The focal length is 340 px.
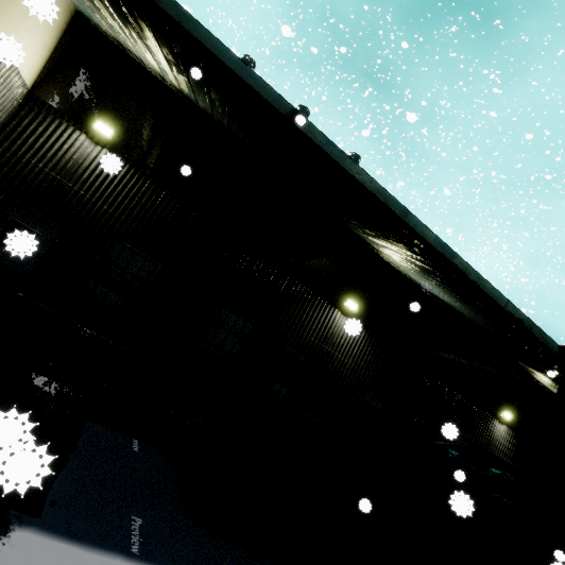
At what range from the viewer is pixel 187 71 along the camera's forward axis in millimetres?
5878

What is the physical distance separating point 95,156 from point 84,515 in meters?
8.39

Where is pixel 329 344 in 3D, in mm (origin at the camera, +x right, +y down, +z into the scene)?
(1665, 2118, 11807)

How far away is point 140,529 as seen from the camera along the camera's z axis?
424cm

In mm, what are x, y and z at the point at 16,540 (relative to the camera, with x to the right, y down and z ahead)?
(-2429, 2351, 3163)

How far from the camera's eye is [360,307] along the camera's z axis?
40.4ft

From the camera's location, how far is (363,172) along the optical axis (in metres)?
4.97

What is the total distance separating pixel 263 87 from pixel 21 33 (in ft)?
21.3

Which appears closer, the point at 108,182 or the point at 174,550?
the point at 174,550

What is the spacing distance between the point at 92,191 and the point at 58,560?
8.24 m

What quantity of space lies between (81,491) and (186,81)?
7.22m

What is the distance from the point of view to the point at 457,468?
720 cm

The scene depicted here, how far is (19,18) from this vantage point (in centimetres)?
677

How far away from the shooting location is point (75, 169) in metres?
8.87

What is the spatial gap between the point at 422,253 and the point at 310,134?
3.14 metres

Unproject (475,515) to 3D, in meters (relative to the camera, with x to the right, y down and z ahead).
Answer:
(3.65, 4.38, 6.51)

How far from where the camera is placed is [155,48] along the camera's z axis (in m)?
5.93

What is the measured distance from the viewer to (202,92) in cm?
682

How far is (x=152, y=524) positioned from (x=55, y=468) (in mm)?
1433
